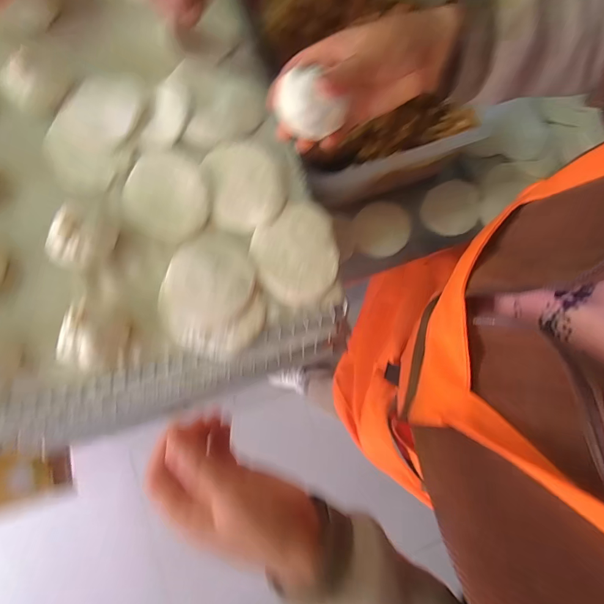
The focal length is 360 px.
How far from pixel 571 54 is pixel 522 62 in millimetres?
36

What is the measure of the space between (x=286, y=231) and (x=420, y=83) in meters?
0.17

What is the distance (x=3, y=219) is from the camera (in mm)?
355

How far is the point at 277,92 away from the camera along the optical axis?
284mm

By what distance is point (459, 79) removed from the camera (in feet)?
0.97

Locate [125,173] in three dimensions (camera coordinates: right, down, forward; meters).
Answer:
(-0.191, -0.139, 0.388)

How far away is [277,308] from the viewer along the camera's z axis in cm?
35.5

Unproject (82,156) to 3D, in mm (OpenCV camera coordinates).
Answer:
(-237, -157, 387)

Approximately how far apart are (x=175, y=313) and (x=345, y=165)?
0.32m

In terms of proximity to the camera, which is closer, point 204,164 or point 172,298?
point 172,298

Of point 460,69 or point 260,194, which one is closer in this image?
point 460,69

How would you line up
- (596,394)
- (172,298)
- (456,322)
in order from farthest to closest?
(172,298)
(456,322)
(596,394)

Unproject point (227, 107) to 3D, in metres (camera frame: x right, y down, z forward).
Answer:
(-0.080, -0.209, 0.386)

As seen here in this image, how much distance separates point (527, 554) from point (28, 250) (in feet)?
1.53

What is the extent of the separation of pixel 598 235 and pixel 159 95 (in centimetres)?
41.4

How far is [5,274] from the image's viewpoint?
344 millimetres

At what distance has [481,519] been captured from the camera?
8.57 inches

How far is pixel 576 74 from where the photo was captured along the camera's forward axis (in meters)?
0.30

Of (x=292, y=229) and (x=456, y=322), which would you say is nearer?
(x=456, y=322)

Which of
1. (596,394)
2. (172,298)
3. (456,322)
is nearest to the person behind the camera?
(596,394)

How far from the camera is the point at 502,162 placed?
22.01 inches

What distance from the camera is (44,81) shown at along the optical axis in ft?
1.24

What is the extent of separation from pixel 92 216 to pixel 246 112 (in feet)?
0.63
